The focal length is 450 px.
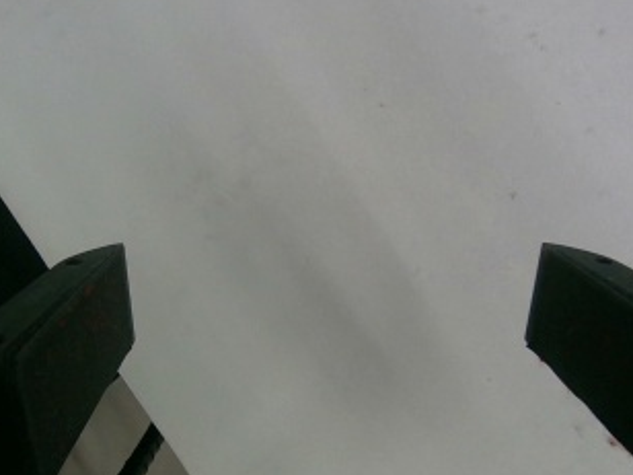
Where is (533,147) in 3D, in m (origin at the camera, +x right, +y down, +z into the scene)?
(0.080, -0.034, 0.170)

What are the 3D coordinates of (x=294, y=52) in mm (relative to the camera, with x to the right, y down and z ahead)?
(-8, -69, 166)

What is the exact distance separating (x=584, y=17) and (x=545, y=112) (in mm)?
35

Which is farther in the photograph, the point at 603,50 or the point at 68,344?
the point at 603,50

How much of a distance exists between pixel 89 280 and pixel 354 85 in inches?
4.85

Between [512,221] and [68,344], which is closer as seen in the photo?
[68,344]

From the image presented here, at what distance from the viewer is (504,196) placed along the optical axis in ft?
0.56

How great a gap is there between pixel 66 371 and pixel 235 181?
0.361 feet

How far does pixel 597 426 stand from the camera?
178 millimetres

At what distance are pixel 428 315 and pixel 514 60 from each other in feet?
0.33

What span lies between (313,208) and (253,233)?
25 millimetres

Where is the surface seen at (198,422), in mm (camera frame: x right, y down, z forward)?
(-48, 74, 177)

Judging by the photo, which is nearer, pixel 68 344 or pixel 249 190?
pixel 68 344

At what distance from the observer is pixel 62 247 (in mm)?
171

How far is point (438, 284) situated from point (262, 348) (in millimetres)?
73

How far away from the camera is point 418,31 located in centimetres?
16.6

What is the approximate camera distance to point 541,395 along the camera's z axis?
0.580 feet

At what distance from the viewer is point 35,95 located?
165 millimetres

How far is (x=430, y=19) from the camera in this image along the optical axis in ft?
0.54

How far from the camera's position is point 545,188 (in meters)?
0.17

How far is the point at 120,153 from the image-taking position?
0.550ft
